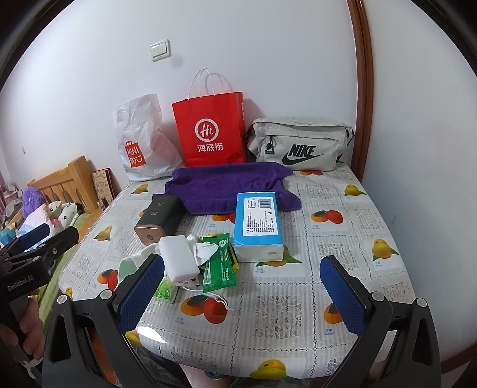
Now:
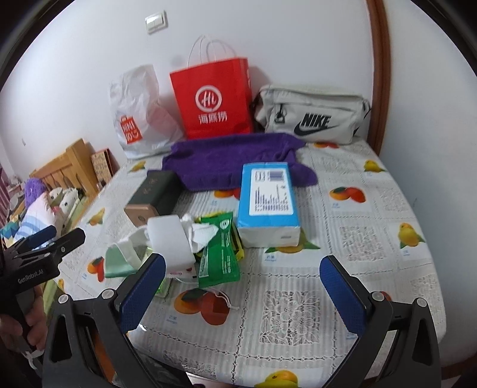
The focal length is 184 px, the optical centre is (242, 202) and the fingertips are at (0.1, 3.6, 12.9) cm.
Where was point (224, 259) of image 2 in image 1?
[223, 270]
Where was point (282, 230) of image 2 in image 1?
[269, 247]
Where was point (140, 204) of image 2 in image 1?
[149, 225]
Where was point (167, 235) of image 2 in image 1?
[176, 251]
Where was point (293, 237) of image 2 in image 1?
[278, 253]
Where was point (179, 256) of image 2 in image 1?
[185, 268]
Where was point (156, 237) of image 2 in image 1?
[166, 253]
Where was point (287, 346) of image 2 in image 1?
[275, 339]
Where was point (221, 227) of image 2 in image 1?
[220, 245]
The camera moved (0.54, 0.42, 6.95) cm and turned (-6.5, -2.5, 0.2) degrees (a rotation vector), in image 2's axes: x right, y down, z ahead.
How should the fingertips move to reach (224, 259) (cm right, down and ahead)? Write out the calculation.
Match in image 1: (223, 270)
Lens distortion: too large to triangulate
Depth by eye ≈ 23.1 cm
Right of the camera = (x - centre x) × depth / focal length = (224 - 242) × 23.1 / 184 = -2.3 cm
Down from the camera = (y - centre y) × depth / focal length = (259 - 202) × 23.1 / 184 = 7.2 cm
From the fingertips = (right, down, depth) - fingertips = (-2.3, 7.2, 23.1) - (0.1, 3.6, 12.9) = (-2.4, 3.6, 10.2) cm
Would closing now pinch that exact spot? no
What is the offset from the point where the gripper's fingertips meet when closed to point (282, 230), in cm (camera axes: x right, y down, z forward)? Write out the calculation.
Match in image 1: (269, 247)
Lens distortion: small
Without the rotation = (269, 247) rotated by (6.5, 2.5, -0.2) degrees = (277, 226)
Shift in x = 277 - 282 = -5 px, too small to triangulate
Depth by eye ≈ 25.5 cm
Right of the camera ≈ 5.7 cm
Down from the camera ≈ 3.9 cm
From the fingertips = (right, down, depth) - fingertips = (5.7, 3.9, 25.5) - (0.1, 3.6, 12.9) = (5.6, 0.3, 12.6) cm
Would closing now pinch that exact spot? no
